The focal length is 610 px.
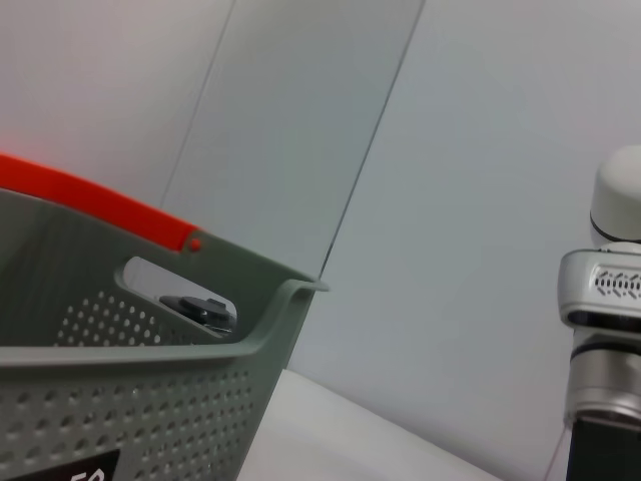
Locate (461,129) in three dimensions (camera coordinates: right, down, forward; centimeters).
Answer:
(20.8, -16.2, 86.6)

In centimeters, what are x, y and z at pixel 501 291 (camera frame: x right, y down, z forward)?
(25.3, 6.3, 83.1)

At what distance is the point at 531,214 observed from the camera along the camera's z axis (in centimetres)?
82.6

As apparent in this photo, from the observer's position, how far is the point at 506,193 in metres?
0.839

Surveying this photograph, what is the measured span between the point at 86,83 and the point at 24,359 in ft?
1.111

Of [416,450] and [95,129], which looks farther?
[416,450]

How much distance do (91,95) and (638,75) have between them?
0.681 meters

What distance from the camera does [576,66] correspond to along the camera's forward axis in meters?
0.822

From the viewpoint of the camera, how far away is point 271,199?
74.7 centimetres

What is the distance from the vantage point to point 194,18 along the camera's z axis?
0.539m

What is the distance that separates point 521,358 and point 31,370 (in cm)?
73.4

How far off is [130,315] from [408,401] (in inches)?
20.45

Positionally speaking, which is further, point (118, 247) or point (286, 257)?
point (286, 257)

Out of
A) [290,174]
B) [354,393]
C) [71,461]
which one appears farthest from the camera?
[354,393]

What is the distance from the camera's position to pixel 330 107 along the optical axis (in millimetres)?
784

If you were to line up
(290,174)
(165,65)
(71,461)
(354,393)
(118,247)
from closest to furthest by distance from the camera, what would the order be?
(71,461) < (118,247) < (165,65) < (290,174) < (354,393)

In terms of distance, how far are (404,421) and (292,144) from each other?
41.6 cm

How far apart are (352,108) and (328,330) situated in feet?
1.061

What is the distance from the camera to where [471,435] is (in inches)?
32.63

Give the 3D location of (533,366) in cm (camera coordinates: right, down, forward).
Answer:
(28.9, 16.1, 81.1)

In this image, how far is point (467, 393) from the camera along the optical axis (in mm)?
835

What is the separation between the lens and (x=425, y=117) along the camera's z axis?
2.902 ft

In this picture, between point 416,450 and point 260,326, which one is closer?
point 260,326
